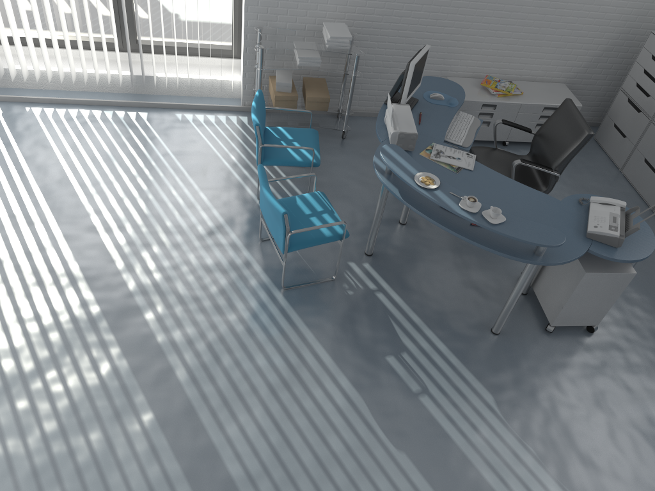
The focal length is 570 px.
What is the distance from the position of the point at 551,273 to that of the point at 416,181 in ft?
4.03

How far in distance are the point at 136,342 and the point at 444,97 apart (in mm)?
2936

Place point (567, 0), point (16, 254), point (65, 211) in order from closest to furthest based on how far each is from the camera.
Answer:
point (16, 254)
point (65, 211)
point (567, 0)

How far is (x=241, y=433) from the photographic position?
3.09m

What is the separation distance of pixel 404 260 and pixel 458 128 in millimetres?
1078

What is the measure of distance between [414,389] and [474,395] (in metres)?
0.37

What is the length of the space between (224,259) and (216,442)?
4.46 feet

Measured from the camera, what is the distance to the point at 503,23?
5148 mm

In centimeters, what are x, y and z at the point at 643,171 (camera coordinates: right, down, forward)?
(289, -68, 519)

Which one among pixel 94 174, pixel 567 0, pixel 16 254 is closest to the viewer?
pixel 16 254

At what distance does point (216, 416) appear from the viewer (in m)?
3.14

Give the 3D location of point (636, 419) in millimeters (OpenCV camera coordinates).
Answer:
(1894, 1070, 3481)

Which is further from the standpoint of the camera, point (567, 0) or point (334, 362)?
point (567, 0)

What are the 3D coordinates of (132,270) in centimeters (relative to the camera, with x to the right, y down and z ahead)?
(-131, 17, 381)

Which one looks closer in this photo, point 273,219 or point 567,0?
point 273,219

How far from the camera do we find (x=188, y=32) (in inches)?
213

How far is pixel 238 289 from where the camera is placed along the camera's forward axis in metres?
3.82

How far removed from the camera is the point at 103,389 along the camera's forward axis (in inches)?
125

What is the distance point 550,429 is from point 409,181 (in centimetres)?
169

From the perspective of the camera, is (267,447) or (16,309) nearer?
(267,447)

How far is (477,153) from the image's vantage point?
458 centimetres

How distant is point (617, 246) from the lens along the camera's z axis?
3.43 metres

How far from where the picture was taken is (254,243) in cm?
415
